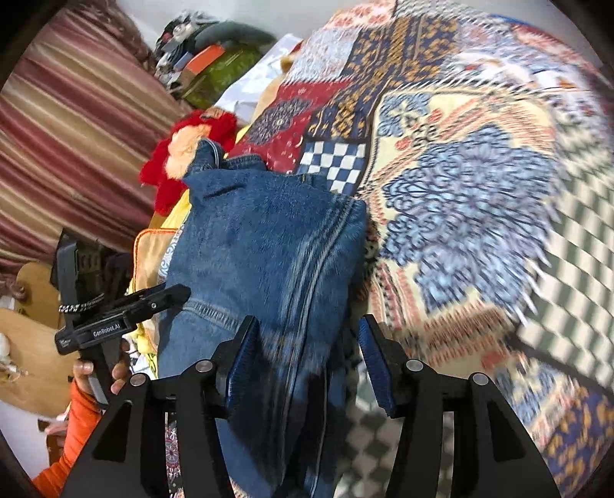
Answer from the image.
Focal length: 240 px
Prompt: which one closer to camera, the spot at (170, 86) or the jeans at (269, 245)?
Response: jeans at (269, 245)

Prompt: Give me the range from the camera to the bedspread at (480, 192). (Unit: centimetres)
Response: 11.4

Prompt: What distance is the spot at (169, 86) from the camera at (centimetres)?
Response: 102.3

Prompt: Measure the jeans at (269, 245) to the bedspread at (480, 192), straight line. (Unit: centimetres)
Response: 14.0

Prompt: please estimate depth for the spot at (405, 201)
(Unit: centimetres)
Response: 15.4

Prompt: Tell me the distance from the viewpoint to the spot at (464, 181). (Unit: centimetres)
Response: 12.4

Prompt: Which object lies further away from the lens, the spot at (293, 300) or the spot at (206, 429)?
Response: spot at (293, 300)

